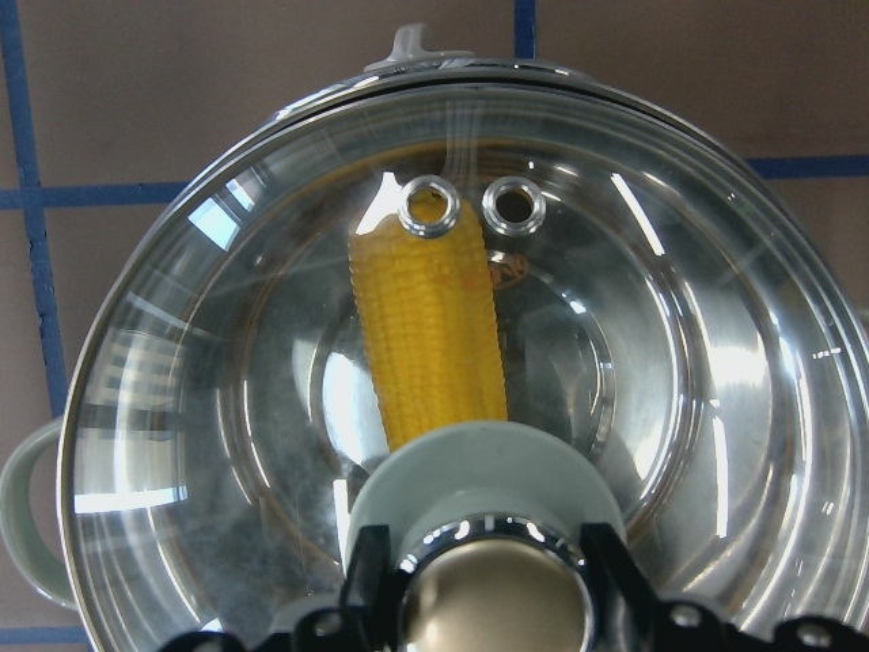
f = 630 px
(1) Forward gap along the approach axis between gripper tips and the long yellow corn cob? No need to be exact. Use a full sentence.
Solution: The along-axis distance from the fingertips to the long yellow corn cob works out to 65 millimeters.
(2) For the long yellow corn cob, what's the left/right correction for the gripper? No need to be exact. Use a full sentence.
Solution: The TCP must translate sideways to align with the long yellow corn cob, by 17 millimeters left.
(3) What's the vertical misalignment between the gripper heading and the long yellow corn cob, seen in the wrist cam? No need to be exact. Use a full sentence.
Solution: For the arm to point straight at the long yellow corn cob, its up/down shift in the gripper's own frame is 65 millimeters up.
